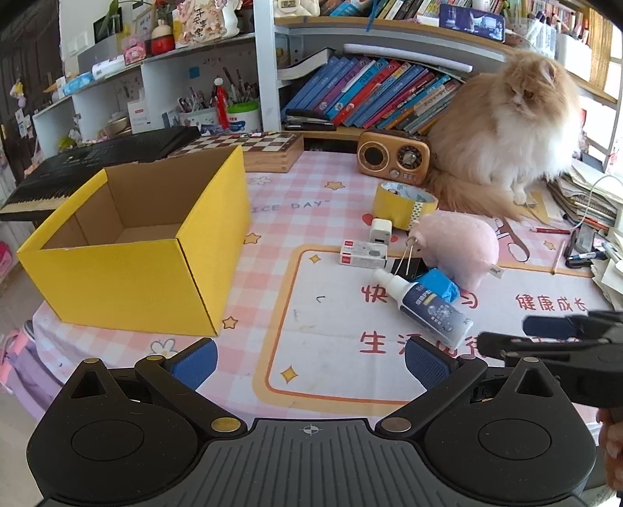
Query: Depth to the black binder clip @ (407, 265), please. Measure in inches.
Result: approx. 12.1 inches
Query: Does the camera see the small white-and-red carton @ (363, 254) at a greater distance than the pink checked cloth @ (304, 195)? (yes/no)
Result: no
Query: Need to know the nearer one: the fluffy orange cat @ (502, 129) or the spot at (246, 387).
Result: the spot at (246, 387)
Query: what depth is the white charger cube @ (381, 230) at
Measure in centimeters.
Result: approx. 36.0 centimeters
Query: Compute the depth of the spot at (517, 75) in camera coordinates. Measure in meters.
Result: approx. 0.289 meters
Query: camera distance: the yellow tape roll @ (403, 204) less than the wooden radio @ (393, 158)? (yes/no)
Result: yes
